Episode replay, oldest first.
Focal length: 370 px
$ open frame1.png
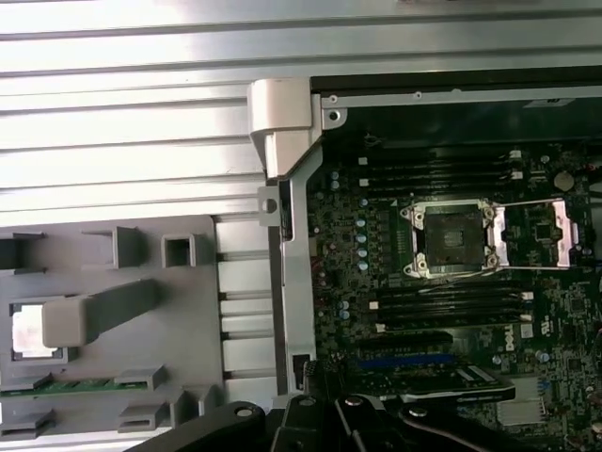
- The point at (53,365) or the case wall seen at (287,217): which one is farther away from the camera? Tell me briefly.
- The point at (53,365) is further away.
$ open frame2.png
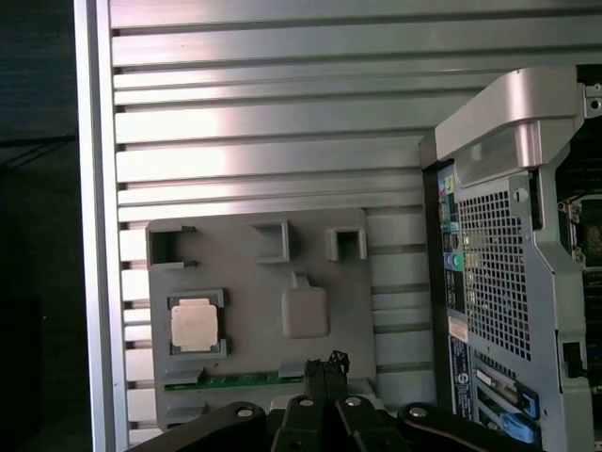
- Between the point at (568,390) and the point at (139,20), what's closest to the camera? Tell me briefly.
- That would be the point at (568,390).
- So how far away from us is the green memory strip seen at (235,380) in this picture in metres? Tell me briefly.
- I'd estimate 0.349 meters.
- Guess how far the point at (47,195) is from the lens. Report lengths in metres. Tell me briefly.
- It's roughly 1.208 meters from the lens.
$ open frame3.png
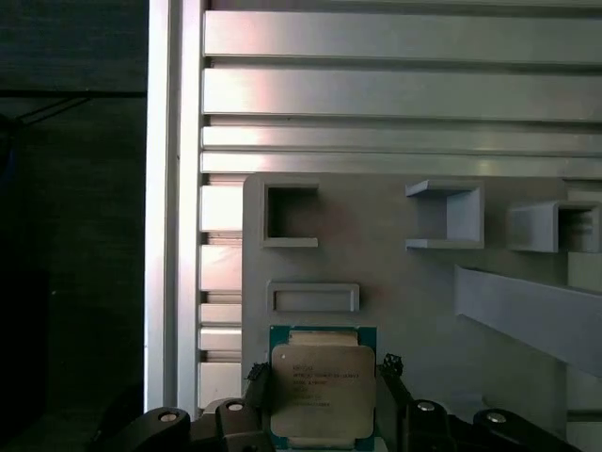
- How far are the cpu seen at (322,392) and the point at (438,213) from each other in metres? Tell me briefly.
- Best guess: 0.147 meters.
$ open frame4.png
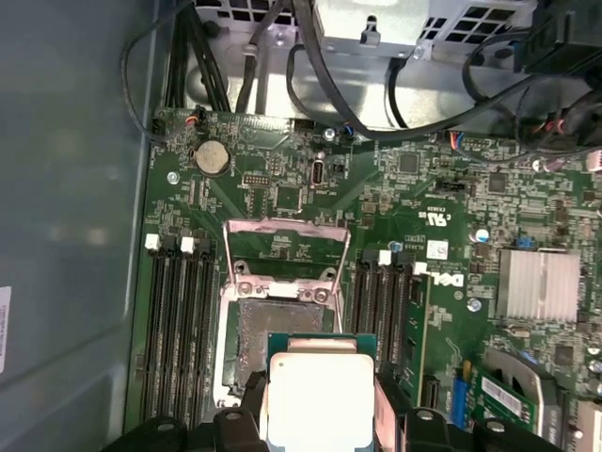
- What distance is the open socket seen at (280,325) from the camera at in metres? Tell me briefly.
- The depth is 0.228 meters.
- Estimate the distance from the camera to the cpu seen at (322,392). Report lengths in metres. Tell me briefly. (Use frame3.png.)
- I'd say 0.151 meters.
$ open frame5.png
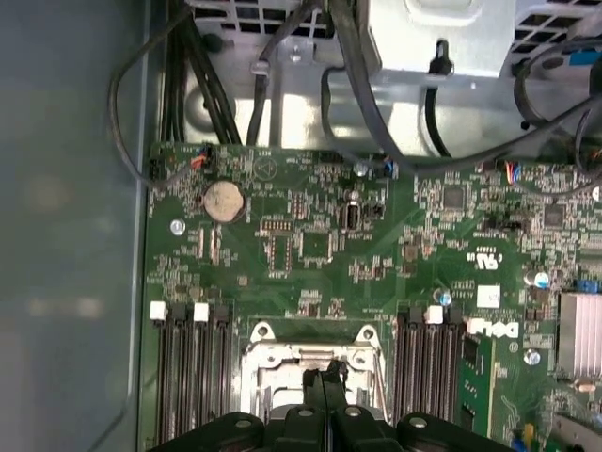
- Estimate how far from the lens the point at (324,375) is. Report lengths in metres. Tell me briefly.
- Roughly 0.155 meters.
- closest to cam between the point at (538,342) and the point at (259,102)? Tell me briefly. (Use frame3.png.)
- Pretty sure it's the point at (538,342).
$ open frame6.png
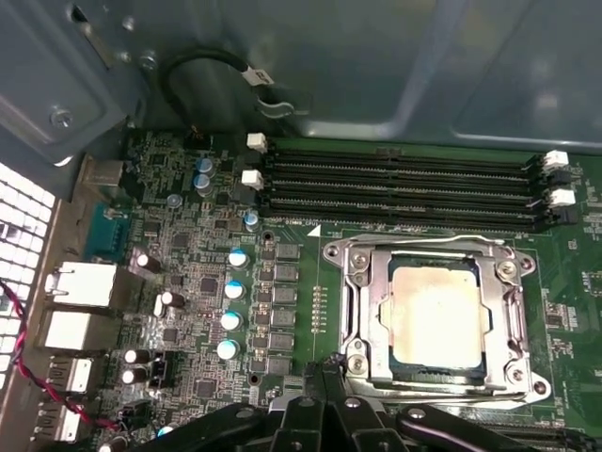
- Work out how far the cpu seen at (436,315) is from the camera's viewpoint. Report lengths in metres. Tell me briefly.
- 0.167 meters from the camera.
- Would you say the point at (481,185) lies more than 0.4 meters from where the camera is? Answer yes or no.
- no
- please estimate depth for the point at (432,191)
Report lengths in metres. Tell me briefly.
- Estimated at 0.193 meters.
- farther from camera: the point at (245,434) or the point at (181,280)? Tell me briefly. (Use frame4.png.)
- The point at (181,280), I'd say.
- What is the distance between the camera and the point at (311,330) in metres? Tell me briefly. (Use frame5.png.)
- Close to 0.199 meters.
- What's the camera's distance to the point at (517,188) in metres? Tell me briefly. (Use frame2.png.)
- Approximately 0.225 meters.
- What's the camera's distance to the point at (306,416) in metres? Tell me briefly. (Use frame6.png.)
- I'd estimate 0.099 meters.
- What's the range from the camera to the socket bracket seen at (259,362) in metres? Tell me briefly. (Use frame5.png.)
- Roughly 0.194 meters.
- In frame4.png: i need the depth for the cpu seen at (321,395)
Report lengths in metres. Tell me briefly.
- I'd estimate 0.151 meters.
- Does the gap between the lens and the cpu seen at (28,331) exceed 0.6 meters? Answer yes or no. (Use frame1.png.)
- no
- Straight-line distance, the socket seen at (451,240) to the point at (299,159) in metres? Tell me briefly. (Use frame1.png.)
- Around 0.214 meters, point to point.
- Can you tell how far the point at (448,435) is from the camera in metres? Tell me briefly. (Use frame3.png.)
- That's 0.097 meters.
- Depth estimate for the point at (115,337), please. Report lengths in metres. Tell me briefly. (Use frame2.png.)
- Estimated at 0.370 meters.
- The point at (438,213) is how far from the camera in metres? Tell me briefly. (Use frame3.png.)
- I'd estimate 0.246 meters.
